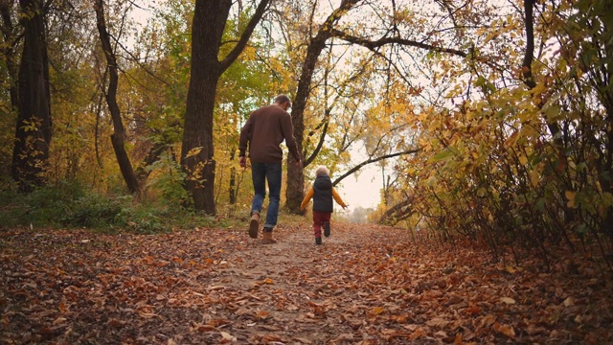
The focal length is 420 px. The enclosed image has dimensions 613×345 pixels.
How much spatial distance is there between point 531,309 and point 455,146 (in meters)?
1.58

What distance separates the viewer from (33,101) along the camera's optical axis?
35.8 ft

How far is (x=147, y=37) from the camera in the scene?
15.6m

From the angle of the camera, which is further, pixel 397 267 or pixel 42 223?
pixel 42 223

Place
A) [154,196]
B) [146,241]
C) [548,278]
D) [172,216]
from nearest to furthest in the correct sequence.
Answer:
[548,278] → [146,241] → [172,216] → [154,196]

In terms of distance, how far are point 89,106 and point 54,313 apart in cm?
2093

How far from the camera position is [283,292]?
416 cm

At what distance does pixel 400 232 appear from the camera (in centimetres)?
1145

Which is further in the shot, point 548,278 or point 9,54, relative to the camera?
point 9,54

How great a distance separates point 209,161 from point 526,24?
666 cm

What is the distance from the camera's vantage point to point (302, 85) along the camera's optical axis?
14812 mm

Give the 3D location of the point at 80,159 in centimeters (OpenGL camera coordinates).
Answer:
(-559, 32, -1045)

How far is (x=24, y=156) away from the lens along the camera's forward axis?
9.34 m

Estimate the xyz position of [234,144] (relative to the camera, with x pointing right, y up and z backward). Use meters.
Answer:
(-2.77, 1.08, -16.16)

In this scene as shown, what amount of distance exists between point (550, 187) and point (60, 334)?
383 centimetres

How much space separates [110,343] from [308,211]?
1393 centimetres

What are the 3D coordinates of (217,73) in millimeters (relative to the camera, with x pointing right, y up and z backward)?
(-1874, 2097, -8922)

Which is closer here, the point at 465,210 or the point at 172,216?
the point at 465,210

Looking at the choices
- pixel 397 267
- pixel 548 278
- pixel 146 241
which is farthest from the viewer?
pixel 146 241

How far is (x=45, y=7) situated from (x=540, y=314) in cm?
1333

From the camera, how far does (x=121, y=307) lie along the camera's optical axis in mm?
3260

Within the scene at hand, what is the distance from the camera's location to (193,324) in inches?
122

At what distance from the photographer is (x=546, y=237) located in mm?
4254
